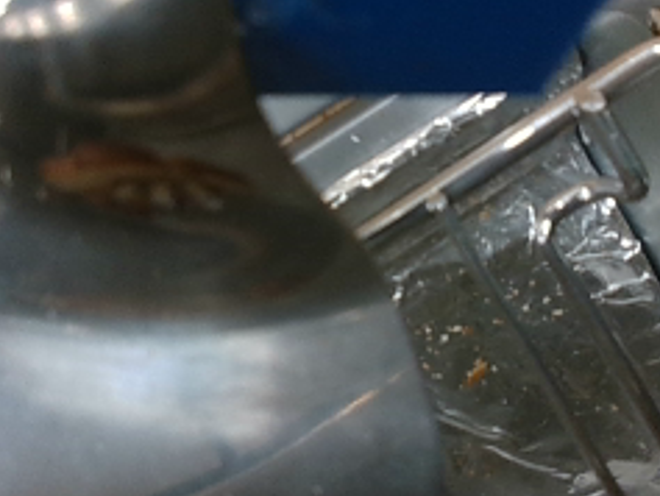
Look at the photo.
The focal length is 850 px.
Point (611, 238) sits 165 mm from the camera.
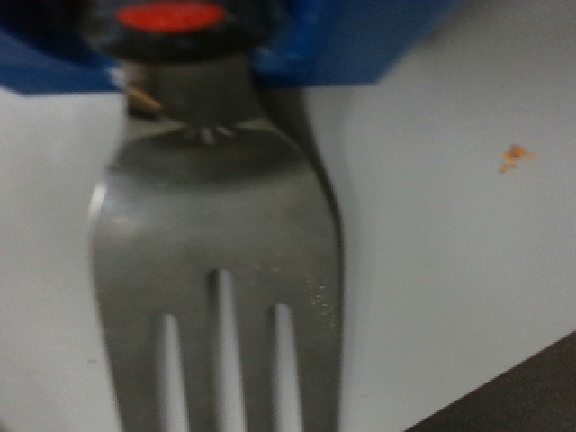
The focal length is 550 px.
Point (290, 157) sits 89 mm from the camera.
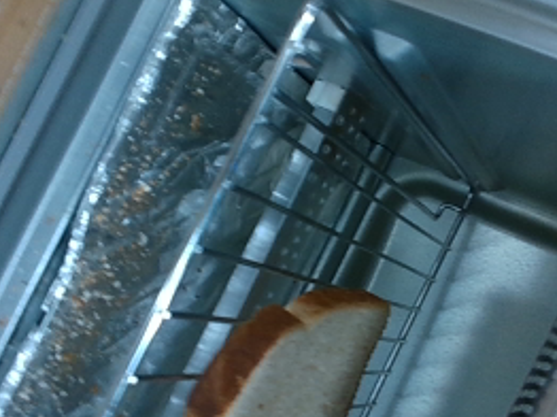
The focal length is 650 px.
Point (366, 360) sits 261 mm from the camera.
